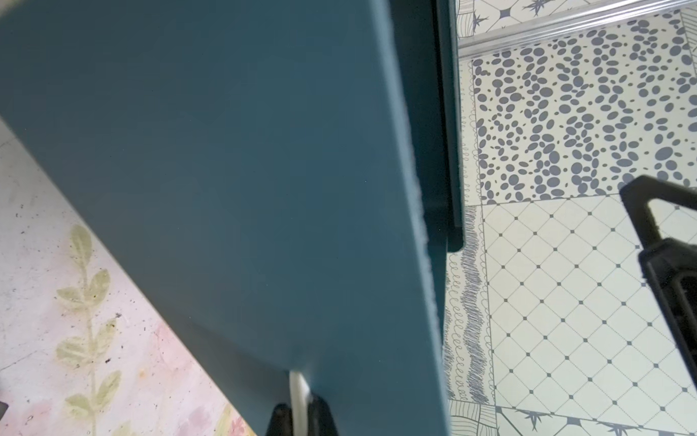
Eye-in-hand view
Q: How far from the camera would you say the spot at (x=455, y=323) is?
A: 70.3 cm
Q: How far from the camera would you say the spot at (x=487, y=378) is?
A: 66.1 cm
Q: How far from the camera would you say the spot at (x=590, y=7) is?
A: 75.3 cm
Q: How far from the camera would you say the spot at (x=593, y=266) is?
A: 66.3 cm
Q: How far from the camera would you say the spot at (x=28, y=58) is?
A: 4.7 cm
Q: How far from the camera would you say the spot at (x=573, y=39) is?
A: 78.0 cm
